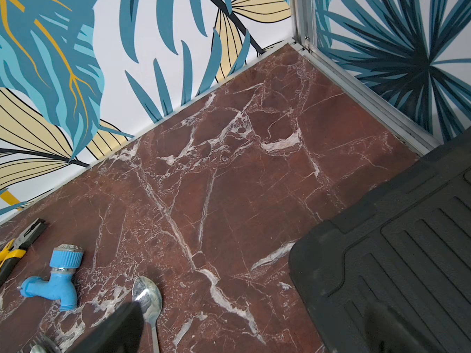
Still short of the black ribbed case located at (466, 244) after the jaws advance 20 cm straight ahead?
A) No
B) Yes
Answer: A)
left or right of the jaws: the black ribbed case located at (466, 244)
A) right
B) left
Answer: A)
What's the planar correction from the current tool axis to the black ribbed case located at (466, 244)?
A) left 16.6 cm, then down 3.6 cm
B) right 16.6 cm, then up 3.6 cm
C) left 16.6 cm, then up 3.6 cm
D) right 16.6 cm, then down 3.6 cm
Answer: D)
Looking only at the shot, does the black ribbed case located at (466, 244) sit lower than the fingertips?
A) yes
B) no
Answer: B)
